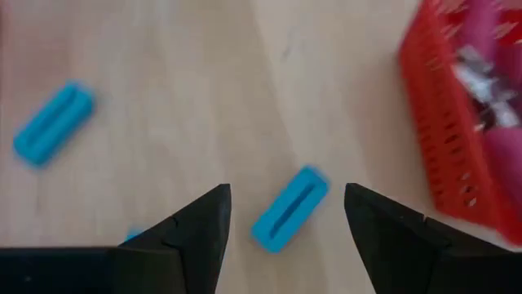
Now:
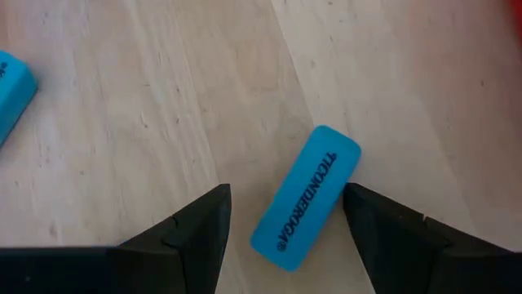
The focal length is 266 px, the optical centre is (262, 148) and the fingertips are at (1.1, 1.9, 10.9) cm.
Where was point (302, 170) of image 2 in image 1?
[289, 191]
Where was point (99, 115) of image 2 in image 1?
[140, 136]
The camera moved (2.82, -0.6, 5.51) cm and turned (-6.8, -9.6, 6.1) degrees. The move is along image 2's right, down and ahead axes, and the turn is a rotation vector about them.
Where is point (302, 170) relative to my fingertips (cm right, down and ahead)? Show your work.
Match in image 1: (289, 191)
Lens distortion: small
Without the rotation = (289, 191) rotated by (6.8, 9.6, -6.1) degrees = (338, 154)
Shift in x = 338 - 302 = 36 px
Pixels from centre = 338 - 262 = 76 px
Depth = (focal length * move right - pixels from centre * move ahead) / shift = (266 * 2.82 - 76 * 5.51) / 36 = (750.12 - 418.76) / 36 = 331.36 / 36 = 9.2 cm
Right of the camera = (x - centre x) * depth / focal length = (302 - 262) * 9.2 / 266 = 1.4 cm
Down from the camera = (y - centre y) * depth / focal length = (170 - 148) * 9.2 / 266 = 0.8 cm
Offset = (right, down, depth) - fingertips = (1.4, 0.8, 9.2) - (1.1, 1.9, 10.9) = (0.3, -1.1, -1.7) cm
Between the fingers? maybe
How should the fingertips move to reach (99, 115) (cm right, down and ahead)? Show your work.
Match in image 1: (140, 136)
Lens distortion: small
Without the rotation = (140, 136) rotated by (6.8, 9.6, -6.1) degrees = (187, 116)
Shift in x = 187 - 99 = 88 px
Pixels from centre = 187 - 262 = -75 px
Depth = (focal length * move right - pixels from centre * move ahead) / shift = (266 * 2.82 - (-75) * 5.51) / 88 = (750.12 - (-413.25)) / 88 = 1163.37 / 88 = 13.2 cm
Right of the camera = (x - centre x) * depth / focal length = (99 - 262) * 13.2 / 266 = -8.1 cm
Down from the camera = (y - centre y) * depth / focal length = (115 - 148) * 13.2 / 266 = -1.6 cm
Offset = (right, down, depth) - fingertips = (-8.1, -1.6, 13.2) - (1.1, 1.9, 10.9) = (-9.2, -3.5, 2.3) cm
Between the fingers? no
